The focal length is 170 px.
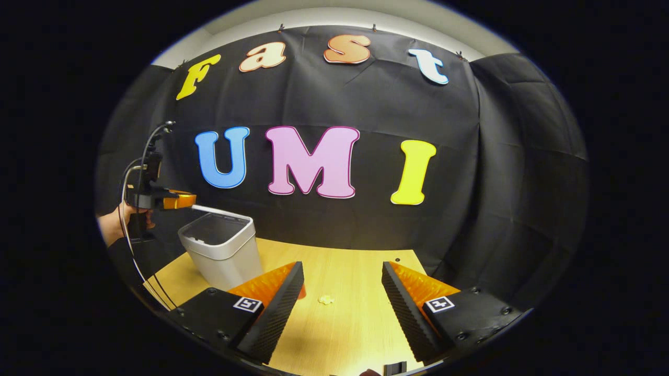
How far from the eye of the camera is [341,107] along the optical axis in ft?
1.81

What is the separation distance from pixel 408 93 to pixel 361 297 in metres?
0.88

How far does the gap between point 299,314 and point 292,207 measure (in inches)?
19.07

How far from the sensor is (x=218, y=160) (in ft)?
2.05

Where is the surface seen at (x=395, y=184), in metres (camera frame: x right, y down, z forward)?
(0.244, -0.034, 0.654)

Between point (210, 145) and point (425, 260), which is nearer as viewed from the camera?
point (210, 145)

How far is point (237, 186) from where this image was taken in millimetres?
677

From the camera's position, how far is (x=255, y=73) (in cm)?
49.3

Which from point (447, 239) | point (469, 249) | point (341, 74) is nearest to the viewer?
point (341, 74)

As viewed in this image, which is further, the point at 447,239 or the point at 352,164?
the point at 447,239

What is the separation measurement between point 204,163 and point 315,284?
754 millimetres

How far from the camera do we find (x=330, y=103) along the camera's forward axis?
1.791 feet

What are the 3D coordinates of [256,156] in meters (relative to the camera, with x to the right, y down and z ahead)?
(-0.325, -0.166, 0.629)

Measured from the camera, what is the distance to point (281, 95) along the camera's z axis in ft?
1.75

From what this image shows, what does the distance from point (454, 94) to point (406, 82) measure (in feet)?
0.83

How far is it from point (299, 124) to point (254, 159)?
24.6 cm

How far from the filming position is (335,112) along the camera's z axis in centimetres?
55.9

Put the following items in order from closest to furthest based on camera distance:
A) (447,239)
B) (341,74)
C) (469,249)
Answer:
(341,74)
(469,249)
(447,239)

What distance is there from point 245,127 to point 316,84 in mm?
346

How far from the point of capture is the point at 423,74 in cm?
47.9

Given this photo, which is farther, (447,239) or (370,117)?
(447,239)

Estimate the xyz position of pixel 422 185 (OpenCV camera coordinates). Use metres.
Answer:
(0.364, -0.030, 0.646)

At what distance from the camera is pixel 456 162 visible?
1.989ft
